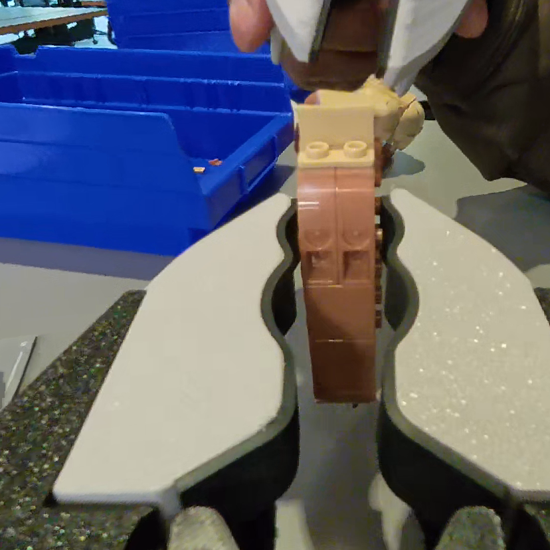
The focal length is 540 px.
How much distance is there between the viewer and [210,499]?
71 mm

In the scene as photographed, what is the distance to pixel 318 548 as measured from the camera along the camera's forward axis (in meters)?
0.19

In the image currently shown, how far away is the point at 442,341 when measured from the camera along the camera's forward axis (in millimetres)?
82

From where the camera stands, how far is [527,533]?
61mm

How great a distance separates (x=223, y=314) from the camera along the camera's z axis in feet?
0.30

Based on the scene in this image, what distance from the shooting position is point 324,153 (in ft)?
0.36

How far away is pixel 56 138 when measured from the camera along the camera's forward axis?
1.107 ft

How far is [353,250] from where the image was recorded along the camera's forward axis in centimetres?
11.1
